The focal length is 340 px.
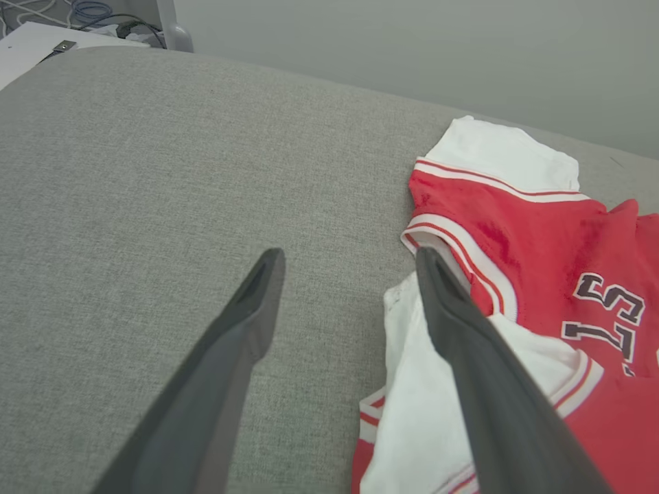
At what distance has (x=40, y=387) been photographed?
0.545 ft

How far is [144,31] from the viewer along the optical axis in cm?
92.8

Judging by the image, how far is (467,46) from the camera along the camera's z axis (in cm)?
49.4

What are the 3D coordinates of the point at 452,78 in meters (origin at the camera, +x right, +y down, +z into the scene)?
(0.206, -0.282, 0.539)

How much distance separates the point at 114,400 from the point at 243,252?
103 millimetres

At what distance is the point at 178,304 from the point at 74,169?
136 millimetres

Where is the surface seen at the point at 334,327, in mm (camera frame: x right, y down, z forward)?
(3, 48, 201)

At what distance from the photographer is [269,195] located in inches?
9.63

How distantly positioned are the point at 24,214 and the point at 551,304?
1.176ft

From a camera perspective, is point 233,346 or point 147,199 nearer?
point 233,346

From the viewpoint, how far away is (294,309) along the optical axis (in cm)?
20.3

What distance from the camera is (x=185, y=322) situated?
7.53 inches

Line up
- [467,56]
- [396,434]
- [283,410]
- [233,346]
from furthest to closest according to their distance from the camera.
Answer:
[467,56]
[283,410]
[396,434]
[233,346]

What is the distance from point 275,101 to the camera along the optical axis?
12.22 inches

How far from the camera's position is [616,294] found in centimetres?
23.1

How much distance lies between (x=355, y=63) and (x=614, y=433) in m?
0.571

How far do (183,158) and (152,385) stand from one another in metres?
0.161

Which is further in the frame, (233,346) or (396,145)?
(396,145)

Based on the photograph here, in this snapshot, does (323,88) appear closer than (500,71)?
Yes

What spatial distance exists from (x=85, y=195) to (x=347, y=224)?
7.10 inches

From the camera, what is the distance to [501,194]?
0.264 metres

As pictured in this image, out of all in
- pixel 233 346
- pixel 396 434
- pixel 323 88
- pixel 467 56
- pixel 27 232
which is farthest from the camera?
pixel 467 56

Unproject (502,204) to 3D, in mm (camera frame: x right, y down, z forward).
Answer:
(138, -34, 262)
